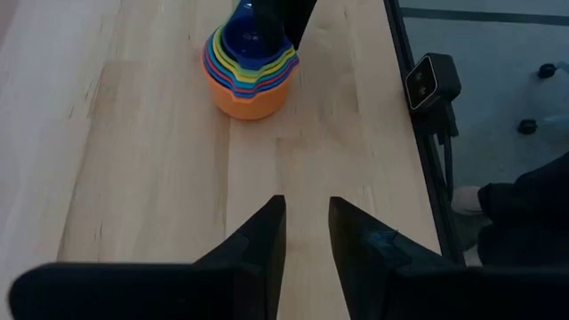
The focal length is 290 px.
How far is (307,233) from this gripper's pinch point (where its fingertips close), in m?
0.160

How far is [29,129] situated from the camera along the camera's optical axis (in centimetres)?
27.9

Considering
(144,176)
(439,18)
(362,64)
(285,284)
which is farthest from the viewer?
(439,18)

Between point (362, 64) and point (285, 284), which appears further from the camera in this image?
point (362, 64)

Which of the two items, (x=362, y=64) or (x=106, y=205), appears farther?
(x=362, y=64)

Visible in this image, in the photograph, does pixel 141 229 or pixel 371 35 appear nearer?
pixel 141 229

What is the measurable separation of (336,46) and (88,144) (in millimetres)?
291

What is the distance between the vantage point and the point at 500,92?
4.437 feet

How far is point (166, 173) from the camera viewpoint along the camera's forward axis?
273 mm

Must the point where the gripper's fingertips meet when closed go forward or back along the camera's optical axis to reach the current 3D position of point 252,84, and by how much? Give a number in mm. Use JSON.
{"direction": "forward", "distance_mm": 131}

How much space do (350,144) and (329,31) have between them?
15.6 centimetres

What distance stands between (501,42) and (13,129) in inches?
75.84

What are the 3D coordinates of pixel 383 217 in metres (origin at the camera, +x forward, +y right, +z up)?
(0.274, 0.093, -0.052)

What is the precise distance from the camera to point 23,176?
0.859 ft

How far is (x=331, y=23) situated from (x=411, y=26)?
53.24 inches

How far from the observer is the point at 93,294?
35mm

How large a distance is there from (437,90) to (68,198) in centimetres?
35.5

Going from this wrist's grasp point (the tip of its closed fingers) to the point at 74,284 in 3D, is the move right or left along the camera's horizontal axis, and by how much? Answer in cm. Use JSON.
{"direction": "left", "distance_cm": 3.6}

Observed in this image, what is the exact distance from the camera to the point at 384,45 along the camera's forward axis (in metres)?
0.355

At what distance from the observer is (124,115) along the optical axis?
29.2 cm

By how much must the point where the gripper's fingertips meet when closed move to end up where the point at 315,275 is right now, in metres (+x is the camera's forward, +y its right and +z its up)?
(0.141, 0.015, -0.078)

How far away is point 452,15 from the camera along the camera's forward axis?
1.522m

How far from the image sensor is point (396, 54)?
1.151 feet

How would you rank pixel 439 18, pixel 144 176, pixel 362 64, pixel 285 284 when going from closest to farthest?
pixel 285 284
pixel 144 176
pixel 362 64
pixel 439 18

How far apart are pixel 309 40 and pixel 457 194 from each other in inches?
41.29

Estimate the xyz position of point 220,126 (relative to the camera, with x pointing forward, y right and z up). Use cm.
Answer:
(29.6, -6.7, 3.8)

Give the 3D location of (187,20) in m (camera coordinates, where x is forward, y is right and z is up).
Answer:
(0.346, -0.120, 0.172)
